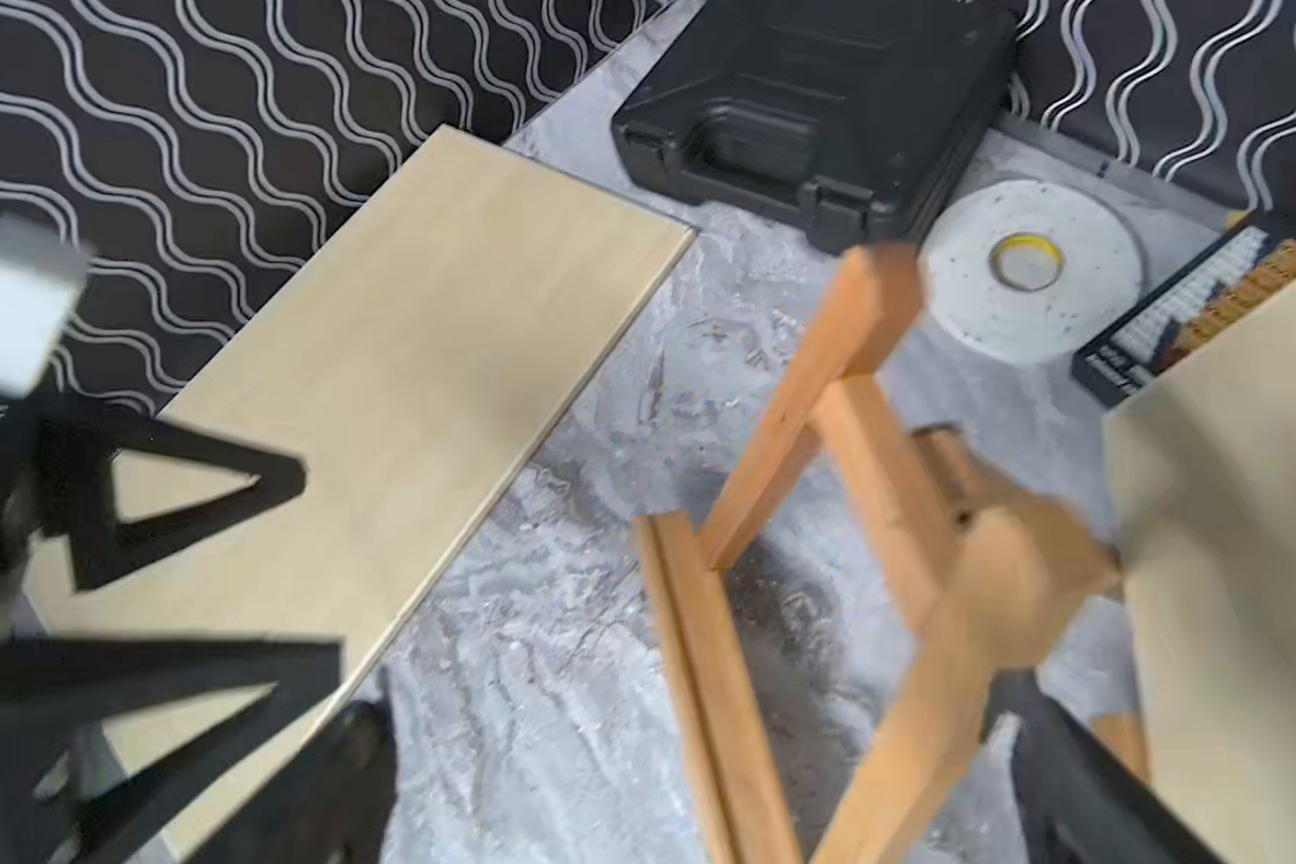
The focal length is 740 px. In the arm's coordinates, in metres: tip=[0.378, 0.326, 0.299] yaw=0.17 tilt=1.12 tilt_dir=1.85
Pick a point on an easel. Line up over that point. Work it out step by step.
Easel: at (995, 566)
Where the gripper would land: (827, 856)
Gap right in the picture ~ 0.048 m
Gap up in the picture ~ 0.035 m
Picture right, in the arm's axes = (cos(yaw), sin(yaw)) = (cos(0.17), sin(0.17)) = (0.986, 0.169)
Picture up, in the arm's axes = (-sin(yaw), cos(yaw)) = (-0.169, 0.986)
Move = gap right * picture right + gap up * picture up = 0.048 * (0.986, 0.169) + 0.035 * (-0.169, 0.986) = (0.041, 0.043) m
Target = tip + move = (0.378, 0.326) + (0.041, 0.043) = (0.419, 0.369) m
Length of the move = sqrt(0.041**2 + 0.043**2) = 0.059 m
Lined up before moving (within 0.02 m)? 0.059 >= 0.02, so no
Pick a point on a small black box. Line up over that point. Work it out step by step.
Small black box: at (819, 100)
Where the gripper would land: (827, 856)
Gap right in the picture ~ 0.029 m
Gap up in the picture ~ 0.385 m
Picture right, in the arm's axes = (cos(yaw), sin(yaw)) = (cos(0.17), sin(0.17)) = (0.986, 0.169)
Picture up, in the arm's axes = (-sin(yaw), cos(yaw)) = (-0.169, 0.986)
Move = gap right * picture right + gap up * picture up = 0.029 * (0.986, 0.169) + 0.385 * (-0.169, 0.986) = (-0.036, 0.385) m
Target = tip + move = (0.378, 0.326) + (-0.036, 0.385) = (0.342, 0.711) m
Length of the move = sqrt((-0.036)**2 + 0.385**2) = 0.387 m
Lined up before moving (within 0.02 m)? 0.387 >= 0.02, so no
